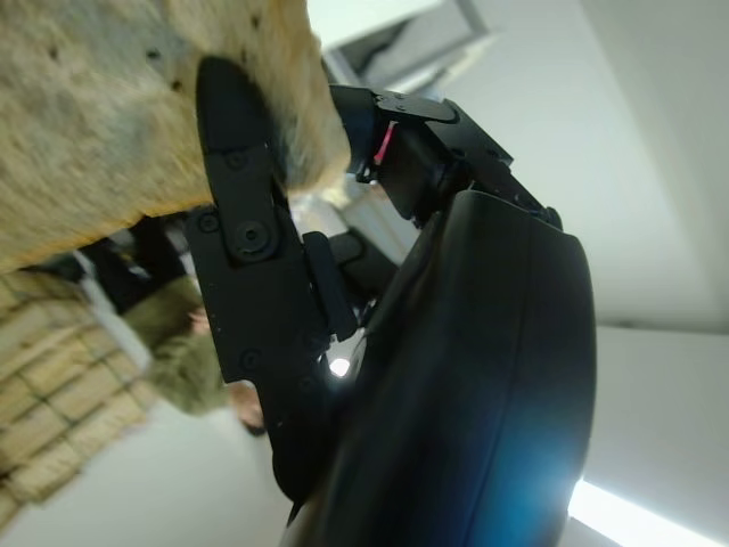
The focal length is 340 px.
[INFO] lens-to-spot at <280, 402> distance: 0.069 m
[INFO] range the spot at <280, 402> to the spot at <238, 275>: 0.028 m
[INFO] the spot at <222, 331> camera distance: 0.072 m
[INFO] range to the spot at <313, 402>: 0.069 m
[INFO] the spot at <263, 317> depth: 0.073 m
